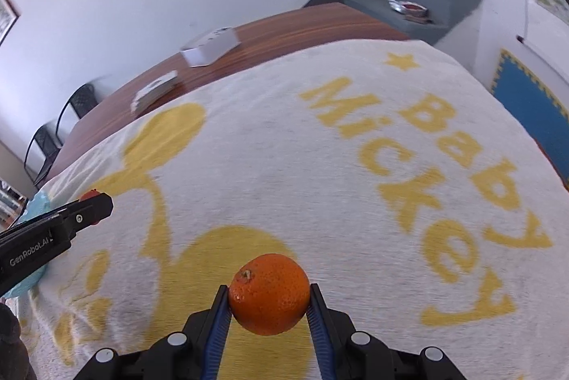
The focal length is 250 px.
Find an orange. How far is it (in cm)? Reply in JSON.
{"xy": [270, 288], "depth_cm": 10.1}
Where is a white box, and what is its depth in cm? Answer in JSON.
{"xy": [209, 46], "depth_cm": 39.9}
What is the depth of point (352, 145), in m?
0.208
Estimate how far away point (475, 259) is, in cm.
12.9
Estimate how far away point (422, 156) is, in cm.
17.9
